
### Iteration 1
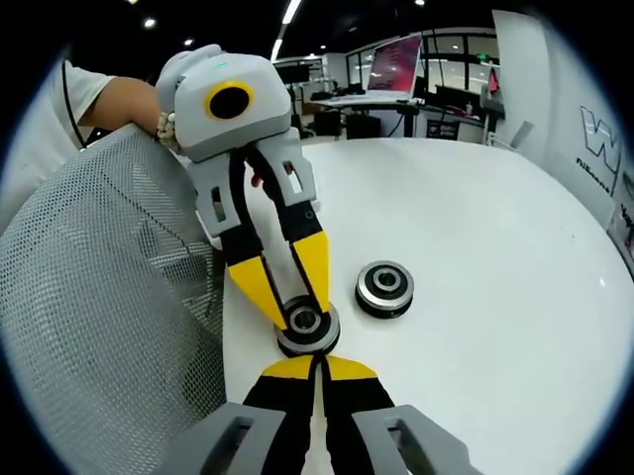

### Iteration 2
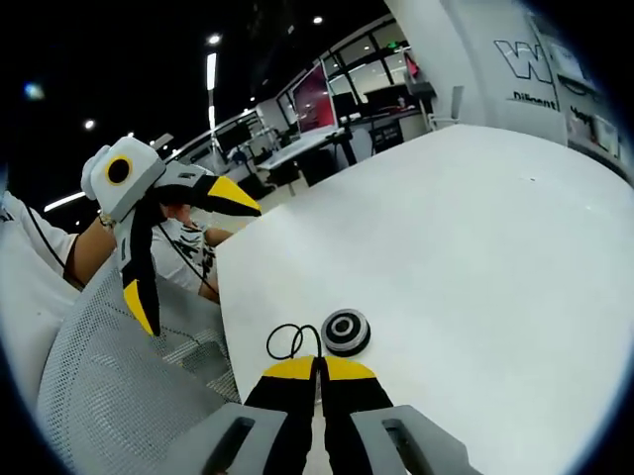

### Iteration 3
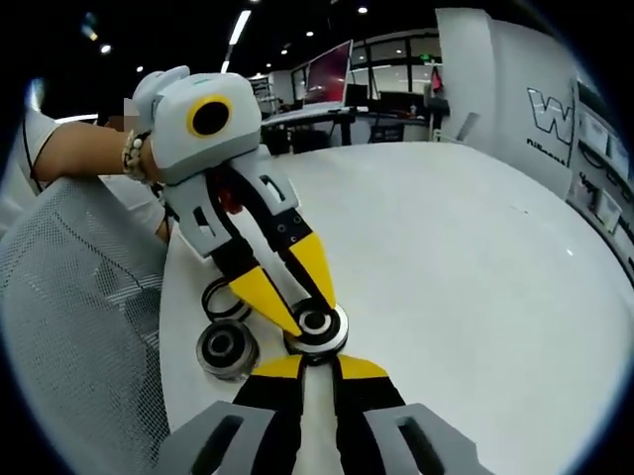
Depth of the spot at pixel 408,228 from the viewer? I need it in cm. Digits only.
22.9

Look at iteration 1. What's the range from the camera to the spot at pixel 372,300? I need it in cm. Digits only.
13.6

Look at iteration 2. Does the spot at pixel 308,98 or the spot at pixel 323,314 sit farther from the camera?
spot at pixel 308,98

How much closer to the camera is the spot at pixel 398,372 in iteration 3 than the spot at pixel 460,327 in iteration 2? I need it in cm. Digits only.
3.1

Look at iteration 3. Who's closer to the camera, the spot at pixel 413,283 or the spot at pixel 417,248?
spot at pixel 413,283

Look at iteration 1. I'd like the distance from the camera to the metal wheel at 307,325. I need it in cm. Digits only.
12.9

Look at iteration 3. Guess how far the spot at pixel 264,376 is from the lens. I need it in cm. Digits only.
7.6

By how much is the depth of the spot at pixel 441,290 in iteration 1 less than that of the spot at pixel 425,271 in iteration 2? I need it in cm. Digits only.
5.4

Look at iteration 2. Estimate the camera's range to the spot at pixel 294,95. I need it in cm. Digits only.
66.5

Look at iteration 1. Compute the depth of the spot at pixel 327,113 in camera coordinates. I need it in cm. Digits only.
234.4

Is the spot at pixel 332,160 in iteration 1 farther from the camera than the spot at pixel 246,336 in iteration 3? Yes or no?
yes

